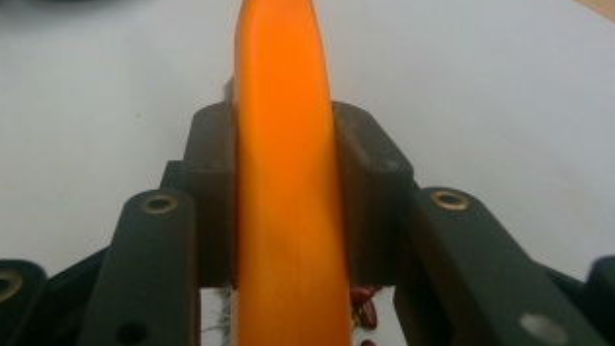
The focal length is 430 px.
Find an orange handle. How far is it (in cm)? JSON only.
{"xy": [291, 331], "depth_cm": 7.6}
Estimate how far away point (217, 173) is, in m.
0.077
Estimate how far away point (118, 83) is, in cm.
26.8
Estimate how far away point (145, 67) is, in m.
0.275
